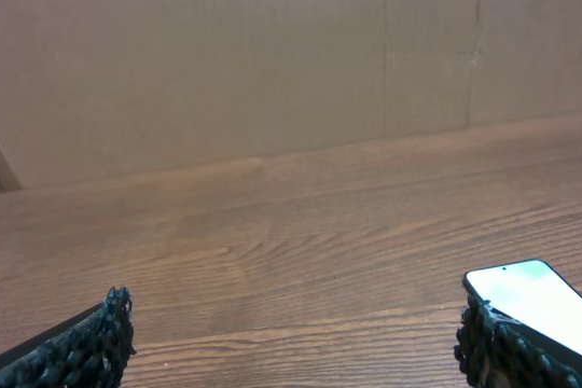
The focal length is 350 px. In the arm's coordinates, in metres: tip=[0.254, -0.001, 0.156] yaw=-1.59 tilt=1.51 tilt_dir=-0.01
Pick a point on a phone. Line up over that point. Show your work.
Phone: at (523, 289)
Going straight down, the gripper lands: below the image
Offset right in the image ≈ 0.169 m
Offset up in the image ≈ 0.146 m
Image right, in the arm's axes = (cos(yaw), sin(yaw)) = (cos(-1.59), sin(-1.59)) = (-0.019, -1.000)
Image up, in the arm's axes = (-sin(yaw), cos(yaw)) = (1.000, -0.019)
Move = offset right · image right + offset up · image up = 0.169 · (-0.019, -1.000) + 0.146 · (1.000, -0.019) = (0.143, -0.172) m
Goal = tip + move = (0.254, -0.001) + (0.143, -0.172) = (0.397, -0.173) m
Length of the move = √(0.143² + (-0.172)²) = 0.224 m
Lined up before the move (within 0.02 m)? 0.224 ≥ 0.02, so no
